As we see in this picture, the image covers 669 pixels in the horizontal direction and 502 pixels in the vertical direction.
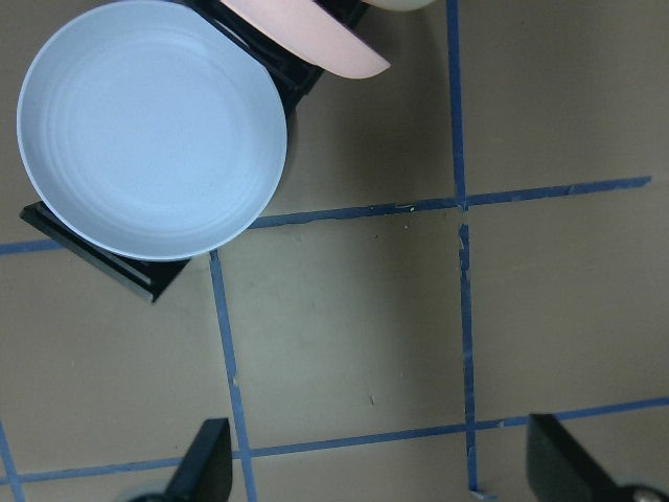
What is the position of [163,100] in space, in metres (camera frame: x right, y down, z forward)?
(-0.145, -0.127, 0.405)

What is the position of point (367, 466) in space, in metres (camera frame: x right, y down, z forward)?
(0.032, 0.229, 0.520)

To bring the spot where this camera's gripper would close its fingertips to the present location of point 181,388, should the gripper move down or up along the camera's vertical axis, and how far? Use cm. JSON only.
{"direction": "down", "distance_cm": 7.8}

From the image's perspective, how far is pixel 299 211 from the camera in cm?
45.2

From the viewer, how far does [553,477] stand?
0.419 ft

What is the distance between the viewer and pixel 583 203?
18.16 inches

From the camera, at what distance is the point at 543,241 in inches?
18.46

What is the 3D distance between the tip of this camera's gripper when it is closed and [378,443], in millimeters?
384

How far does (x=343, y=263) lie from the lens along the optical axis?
1.524 ft

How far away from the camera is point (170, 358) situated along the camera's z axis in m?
0.478

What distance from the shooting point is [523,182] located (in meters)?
0.454

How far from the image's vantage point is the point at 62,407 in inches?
19.02

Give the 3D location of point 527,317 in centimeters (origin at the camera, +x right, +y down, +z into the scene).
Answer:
(19.1, 6.5, 48.8)

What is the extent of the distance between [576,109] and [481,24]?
116 millimetres

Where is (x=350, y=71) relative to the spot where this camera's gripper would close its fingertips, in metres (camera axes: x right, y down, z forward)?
(-0.004, -0.168, 0.135)

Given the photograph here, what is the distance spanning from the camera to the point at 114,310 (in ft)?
1.520

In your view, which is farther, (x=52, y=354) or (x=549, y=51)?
(x=52, y=354)

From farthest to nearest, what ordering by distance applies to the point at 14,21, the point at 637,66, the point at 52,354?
the point at 52,354 → the point at 637,66 → the point at 14,21

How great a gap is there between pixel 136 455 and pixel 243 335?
0.174 m

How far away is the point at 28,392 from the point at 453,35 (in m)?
0.524

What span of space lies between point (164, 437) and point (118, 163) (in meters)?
0.280

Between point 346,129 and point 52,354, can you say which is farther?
point 52,354

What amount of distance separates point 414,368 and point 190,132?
1.022 feet

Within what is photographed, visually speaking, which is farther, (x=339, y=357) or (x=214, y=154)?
(x=339, y=357)

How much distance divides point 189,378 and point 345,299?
0.175 meters

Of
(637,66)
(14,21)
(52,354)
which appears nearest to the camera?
(14,21)

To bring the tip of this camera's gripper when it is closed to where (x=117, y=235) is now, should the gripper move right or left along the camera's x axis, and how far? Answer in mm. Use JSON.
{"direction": "left", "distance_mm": 192}
